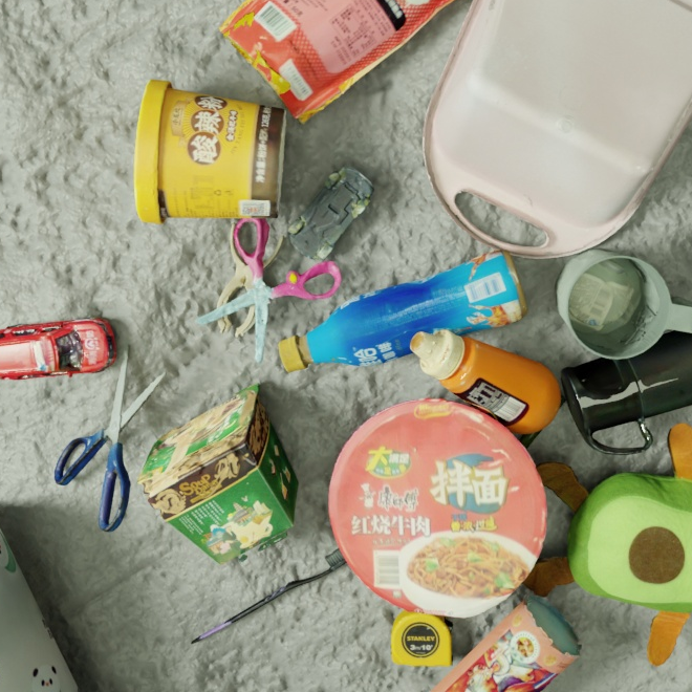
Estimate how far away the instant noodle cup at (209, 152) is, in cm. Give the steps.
Opposite edges: (133, 154), (284, 154)
Physical size across the view ≈ 12.6 cm
Size in pixels = 284 - 133 = 151 px
Focal length ≈ 960 px
Distance from the camera = focal length * physical size / size in pixels = 960 * 12.6 / 151 = 80.1 cm
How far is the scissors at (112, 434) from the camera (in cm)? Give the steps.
Opposite edges: (156, 377), (113, 531)
Physical size across the view ≈ 14.4 cm
Size in pixels = sqrt((156 - 113)^2 + (531 - 377)^2) = 160 px
Distance from the camera = focal length * physical size / size in pixels = 960 * 14.4 / 160 = 86.4 cm
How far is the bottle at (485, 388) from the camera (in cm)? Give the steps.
Opposite edges: (417, 332), (553, 420)
Physical size across the view ≈ 13.8 cm
Size in pixels = sqrt((553 - 417)^2 + (420 - 332)^2) = 162 px
Distance from the camera = focal length * physical size / size in pixels = 960 * 13.8 / 162 = 81.8 cm
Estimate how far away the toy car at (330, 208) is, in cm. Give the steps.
Opposite edges: (361, 172), (300, 252)
Physical size across the view ≈ 8.9 cm
Size in pixels = sqrt((361 - 300)^2 + (252 - 172)^2) = 101 px
Distance from the camera = focal length * physical size / size in pixels = 960 * 8.9 / 101 = 84.6 cm
